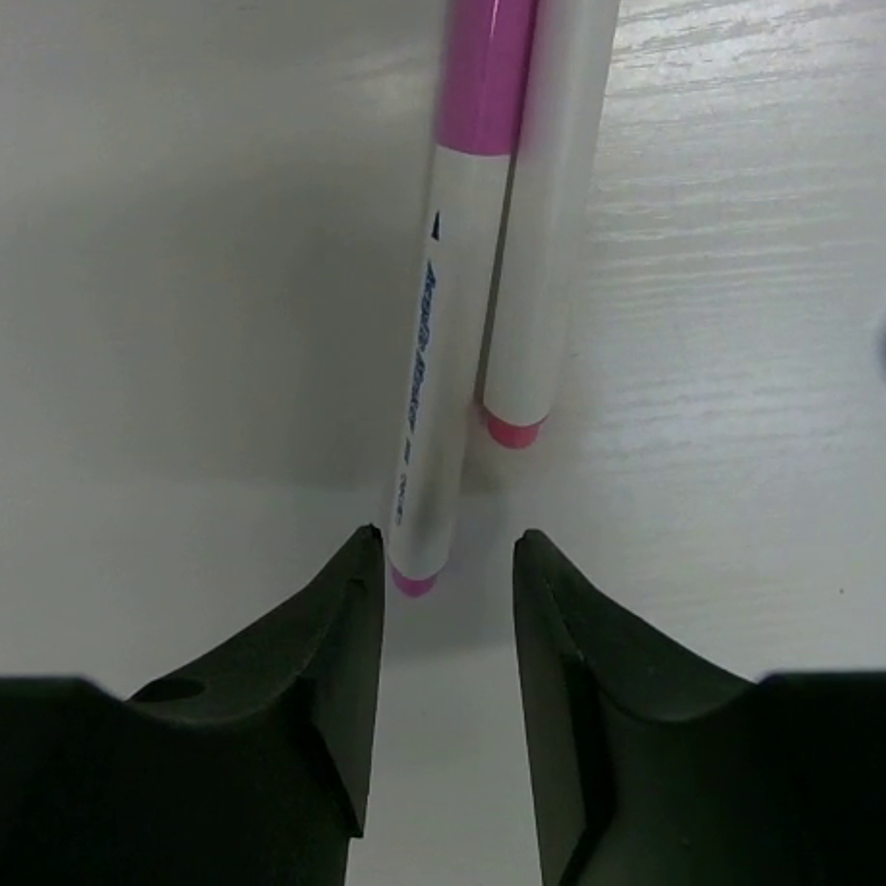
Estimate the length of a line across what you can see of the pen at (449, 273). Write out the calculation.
Actual span ≈ 1.3 cm
Edge pixels: (420, 270), (489, 278)
Span in pixels = √((489 − 420)² + (278 − 270)²) = 69 px
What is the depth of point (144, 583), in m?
0.18
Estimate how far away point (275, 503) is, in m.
0.17
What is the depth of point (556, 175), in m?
0.13
